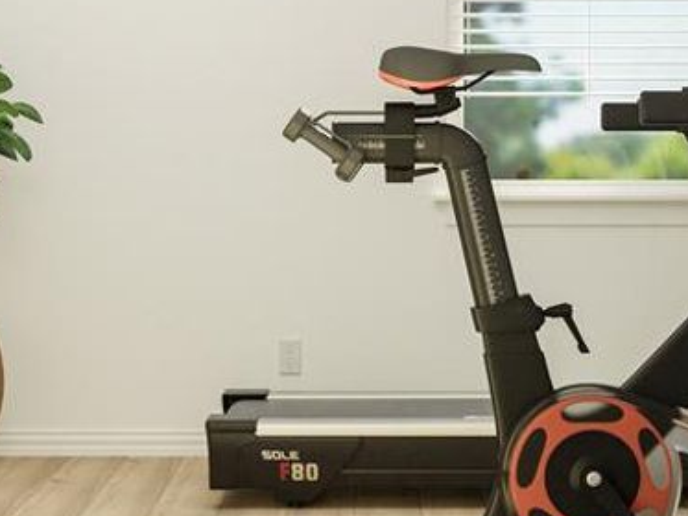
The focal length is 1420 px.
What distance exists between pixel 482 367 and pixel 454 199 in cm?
220

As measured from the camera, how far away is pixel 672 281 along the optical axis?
15.5ft

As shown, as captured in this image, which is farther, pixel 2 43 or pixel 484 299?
pixel 2 43

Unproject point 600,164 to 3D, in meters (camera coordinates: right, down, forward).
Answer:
(0.87, -0.32, 4.80)

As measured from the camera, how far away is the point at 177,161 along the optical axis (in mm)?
4724

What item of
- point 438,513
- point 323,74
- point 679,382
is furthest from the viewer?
point 323,74

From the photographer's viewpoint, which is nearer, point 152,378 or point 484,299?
point 484,299

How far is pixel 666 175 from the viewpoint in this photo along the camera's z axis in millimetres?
4815

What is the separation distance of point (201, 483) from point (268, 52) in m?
1.42

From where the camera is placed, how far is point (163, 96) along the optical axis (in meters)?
4.72

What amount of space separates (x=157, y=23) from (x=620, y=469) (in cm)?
276

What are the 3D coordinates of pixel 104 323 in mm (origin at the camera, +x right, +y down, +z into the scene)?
(-798, 216, 4750)

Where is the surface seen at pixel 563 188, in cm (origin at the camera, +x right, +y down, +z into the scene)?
(73, -23, 470)

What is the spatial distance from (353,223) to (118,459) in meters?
1.09

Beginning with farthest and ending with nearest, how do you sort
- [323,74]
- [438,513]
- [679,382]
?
[323,74], [438,513], [679,382]

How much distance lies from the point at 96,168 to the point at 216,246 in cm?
48

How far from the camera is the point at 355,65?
4.69m

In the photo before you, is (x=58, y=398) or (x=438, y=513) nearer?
(x=438, y=513)

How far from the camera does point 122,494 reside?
4182 millimetres

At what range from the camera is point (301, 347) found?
186 inches

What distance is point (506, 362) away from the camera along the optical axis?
2489 millimetres

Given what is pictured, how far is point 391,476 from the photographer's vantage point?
402cm

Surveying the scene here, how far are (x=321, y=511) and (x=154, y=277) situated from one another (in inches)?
44.4
